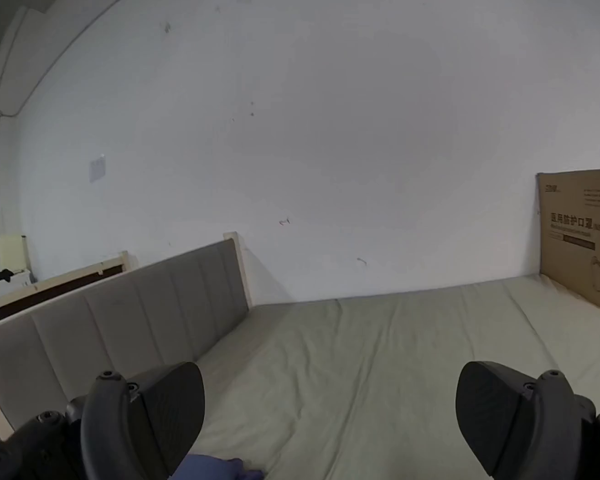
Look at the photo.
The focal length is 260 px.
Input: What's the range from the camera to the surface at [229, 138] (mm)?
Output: Maybe 1214 mm.
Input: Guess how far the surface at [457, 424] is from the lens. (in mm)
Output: 347 mm or so.
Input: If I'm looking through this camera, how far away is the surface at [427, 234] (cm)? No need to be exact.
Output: Roughly 105 cm.
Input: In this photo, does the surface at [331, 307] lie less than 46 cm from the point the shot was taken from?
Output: No
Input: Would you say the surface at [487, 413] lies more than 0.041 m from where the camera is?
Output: Yes
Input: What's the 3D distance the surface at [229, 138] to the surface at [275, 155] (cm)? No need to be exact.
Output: The distance is about 27 cm.
